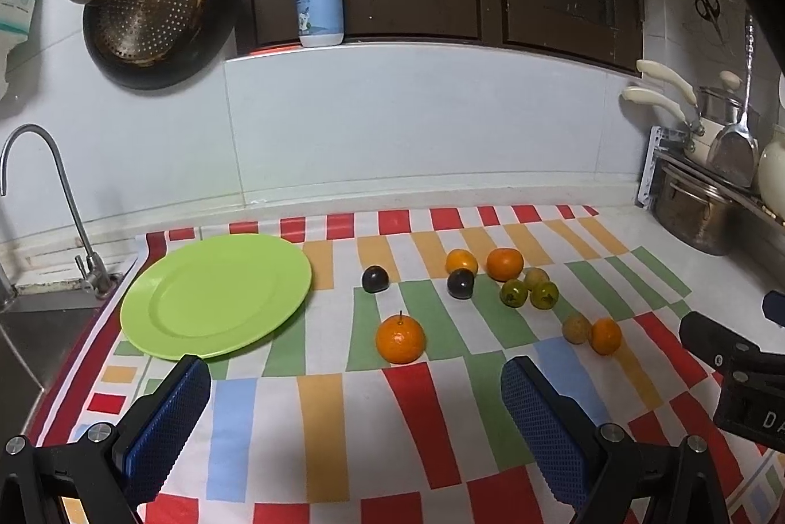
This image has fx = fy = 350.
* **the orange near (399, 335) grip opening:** 4 centimeters.
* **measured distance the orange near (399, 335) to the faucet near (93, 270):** 41 centimeters.
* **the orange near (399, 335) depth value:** 27 centimeters.
